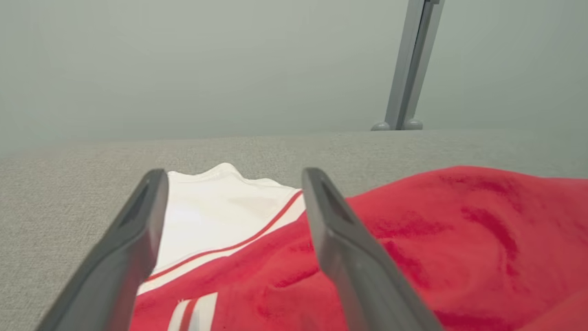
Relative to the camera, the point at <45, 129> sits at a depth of 616 mm.
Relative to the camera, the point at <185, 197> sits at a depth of 261 mm.
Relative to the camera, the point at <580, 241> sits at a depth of 221 mm.
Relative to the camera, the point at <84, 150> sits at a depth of 360 mm.
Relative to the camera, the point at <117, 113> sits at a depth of 629 mm.
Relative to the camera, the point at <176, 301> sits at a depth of 175 mm.
